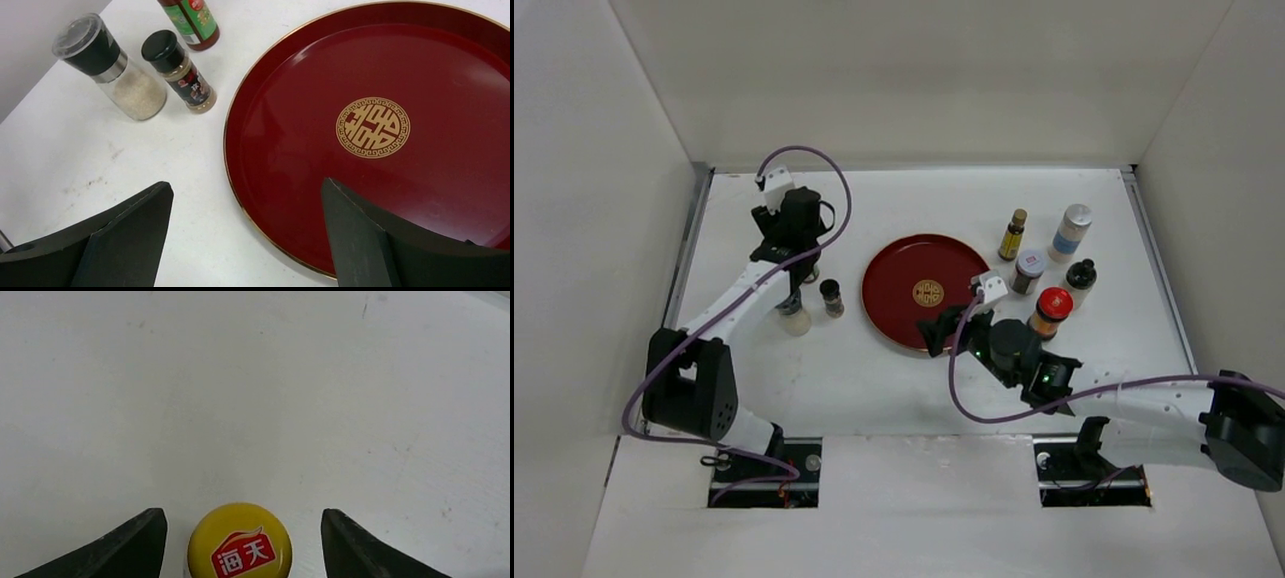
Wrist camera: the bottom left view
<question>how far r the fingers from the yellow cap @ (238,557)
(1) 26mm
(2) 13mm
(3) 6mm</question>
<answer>(1)</answer>
